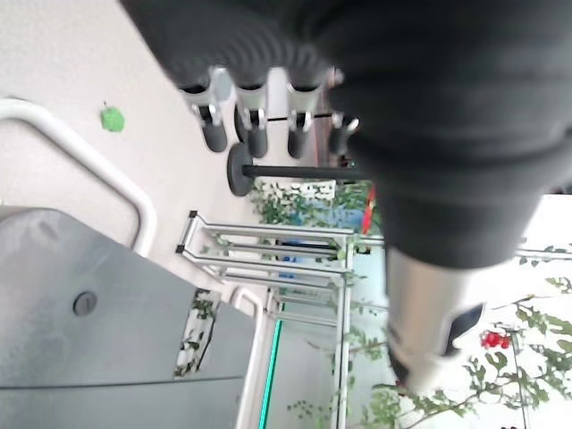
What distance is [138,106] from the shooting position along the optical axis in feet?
3.017

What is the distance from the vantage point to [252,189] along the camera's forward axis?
1.963 meters

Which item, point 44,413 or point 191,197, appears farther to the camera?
point 191,197

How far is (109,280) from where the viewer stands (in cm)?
29.9

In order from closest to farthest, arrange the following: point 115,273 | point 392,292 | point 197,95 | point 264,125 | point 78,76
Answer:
1. point 392,292
2. point 197,95
3. point 264,125
4. point 115,273
5. point 78,76

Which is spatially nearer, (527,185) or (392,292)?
(527,185)

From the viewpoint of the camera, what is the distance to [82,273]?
270 mm

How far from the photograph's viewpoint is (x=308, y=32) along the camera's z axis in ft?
0.225

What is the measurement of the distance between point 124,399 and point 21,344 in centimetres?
15.1

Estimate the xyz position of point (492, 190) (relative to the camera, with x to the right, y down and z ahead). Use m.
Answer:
(0.044, -0.009, 0.062)

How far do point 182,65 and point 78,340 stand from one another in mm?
287

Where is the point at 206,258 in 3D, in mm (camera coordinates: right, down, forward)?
(-370, 114, 1210)

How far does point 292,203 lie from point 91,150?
1.511m

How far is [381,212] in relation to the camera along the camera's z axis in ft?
0.281

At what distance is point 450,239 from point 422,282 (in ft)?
0.060

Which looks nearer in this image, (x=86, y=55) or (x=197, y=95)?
(x=197, y=95)

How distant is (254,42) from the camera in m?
0.082

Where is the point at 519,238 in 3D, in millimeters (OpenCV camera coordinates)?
(58, 2, 73)

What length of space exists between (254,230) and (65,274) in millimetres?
1063

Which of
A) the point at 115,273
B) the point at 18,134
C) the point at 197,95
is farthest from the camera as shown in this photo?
the point at 18,134

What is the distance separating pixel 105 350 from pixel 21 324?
9.4 cm

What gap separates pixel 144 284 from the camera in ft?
1.142

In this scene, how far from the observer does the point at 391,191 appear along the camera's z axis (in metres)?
0.075
